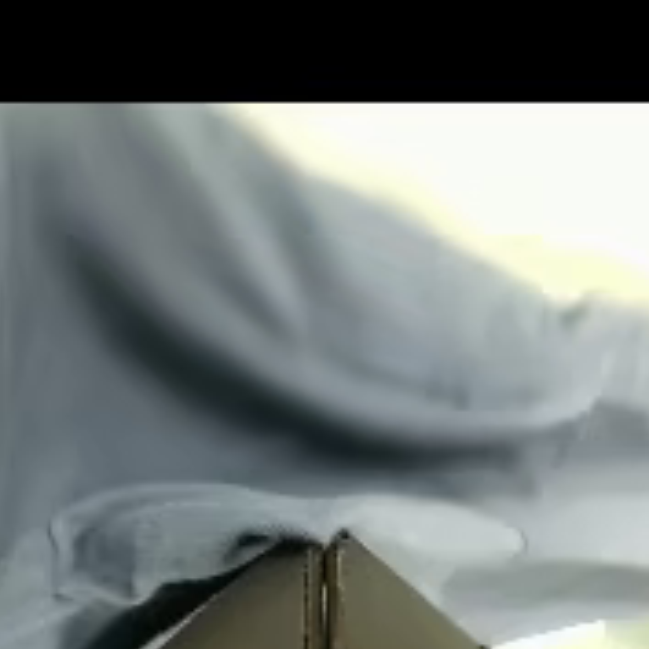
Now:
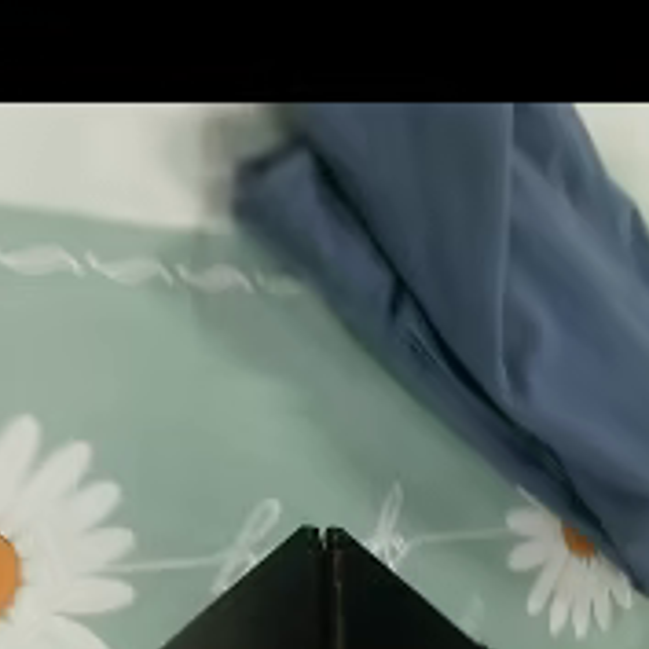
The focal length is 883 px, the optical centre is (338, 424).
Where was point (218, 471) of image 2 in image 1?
out of view
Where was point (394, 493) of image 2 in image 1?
out of view
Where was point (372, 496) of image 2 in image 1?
out of view
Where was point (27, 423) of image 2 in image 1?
out of view
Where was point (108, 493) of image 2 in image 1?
out of view
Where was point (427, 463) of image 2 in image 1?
out of view
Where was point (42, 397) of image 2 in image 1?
out of view
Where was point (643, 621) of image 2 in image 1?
out of view
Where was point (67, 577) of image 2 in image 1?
out of view
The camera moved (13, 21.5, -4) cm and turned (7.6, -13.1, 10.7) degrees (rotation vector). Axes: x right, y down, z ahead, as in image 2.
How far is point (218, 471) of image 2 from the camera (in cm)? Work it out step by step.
Match in image 1: out of view, so can't triangulate
Depth by eye ~ 35.1 cm
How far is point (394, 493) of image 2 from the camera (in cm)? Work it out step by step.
Match in image 1: out of view, so can't triangulate
Depth by eye ~ 39.9 cm
